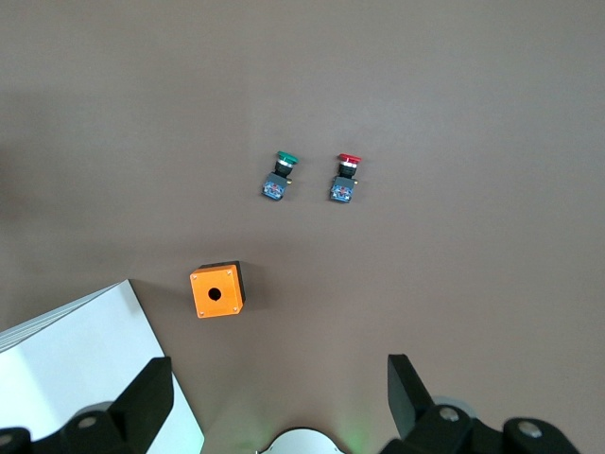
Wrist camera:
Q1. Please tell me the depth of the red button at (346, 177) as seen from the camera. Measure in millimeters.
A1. 625 mm

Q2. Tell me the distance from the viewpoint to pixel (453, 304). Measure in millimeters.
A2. 668 mm

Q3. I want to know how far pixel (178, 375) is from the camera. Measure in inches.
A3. 27.7 in

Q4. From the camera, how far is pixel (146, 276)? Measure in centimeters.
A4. 67.4 cm

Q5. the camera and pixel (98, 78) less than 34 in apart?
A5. yes

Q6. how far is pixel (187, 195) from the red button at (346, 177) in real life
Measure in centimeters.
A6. 28.2 cm

